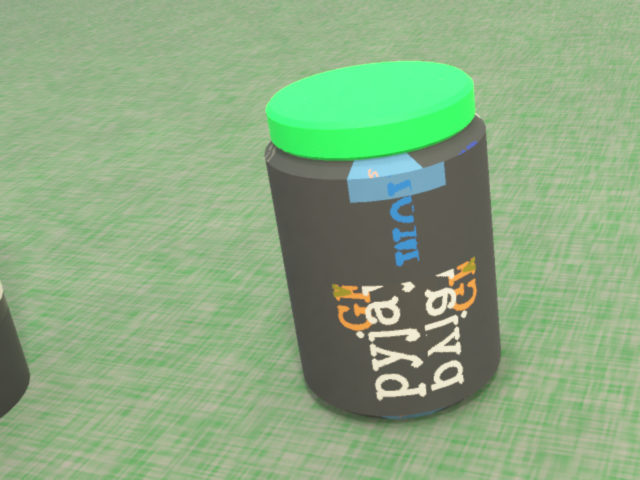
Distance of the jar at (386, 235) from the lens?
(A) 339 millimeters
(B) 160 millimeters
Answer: (A)
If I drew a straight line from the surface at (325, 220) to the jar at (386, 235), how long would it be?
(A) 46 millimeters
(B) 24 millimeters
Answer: (B)
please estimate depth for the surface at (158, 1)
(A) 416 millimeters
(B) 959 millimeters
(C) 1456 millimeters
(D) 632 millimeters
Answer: (C)
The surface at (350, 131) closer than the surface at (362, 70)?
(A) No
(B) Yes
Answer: (B)
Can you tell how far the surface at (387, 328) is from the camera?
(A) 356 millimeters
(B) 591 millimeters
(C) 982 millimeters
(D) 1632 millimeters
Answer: (A)
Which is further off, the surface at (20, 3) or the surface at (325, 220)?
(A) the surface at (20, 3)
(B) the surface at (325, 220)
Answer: (A)
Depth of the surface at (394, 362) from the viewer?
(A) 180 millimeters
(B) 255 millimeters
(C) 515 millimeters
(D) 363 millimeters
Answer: (D)
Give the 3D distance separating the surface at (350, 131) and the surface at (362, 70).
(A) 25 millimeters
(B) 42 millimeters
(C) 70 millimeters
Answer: (C)
